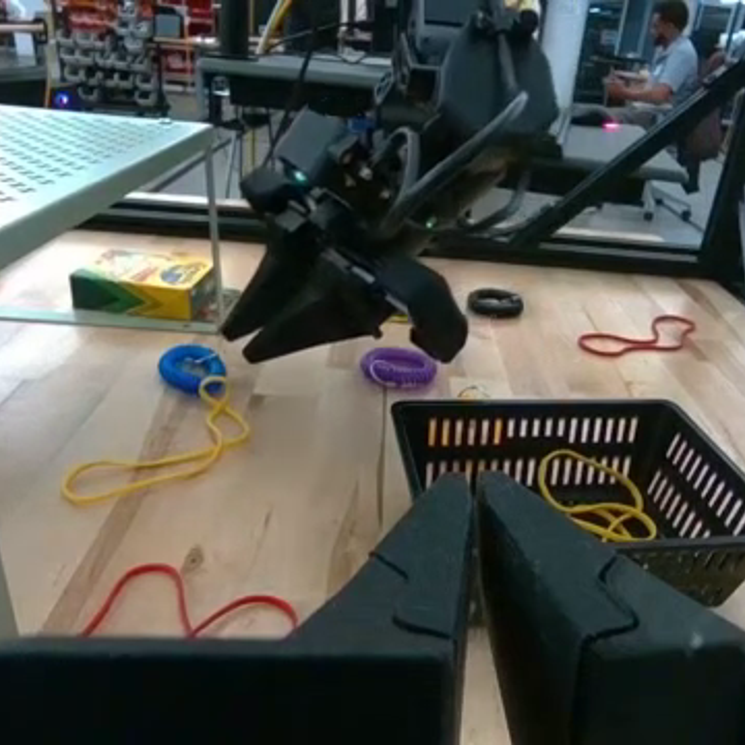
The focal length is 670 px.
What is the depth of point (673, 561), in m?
0.269
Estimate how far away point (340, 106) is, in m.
1.151
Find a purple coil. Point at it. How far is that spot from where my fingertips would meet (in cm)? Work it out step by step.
Where the fingertips would meet: at (475, 496), depth ≈ 11.0 cm
Purple coil: at (400, 367), depth ≈ 48.5 cm
Forward = object depth - fingertip depth = 48.5 - 11.0 = 37.5 cm
Right of the fingertips ≈ -2.0 cm
Down from the fingertips ≈ -2.7 cm
Straight-line distance = √(forward² + right² + down²) = √(37.5² + (-2.0)² + (-2.7)²) = 37.7 cm
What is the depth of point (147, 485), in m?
0.349
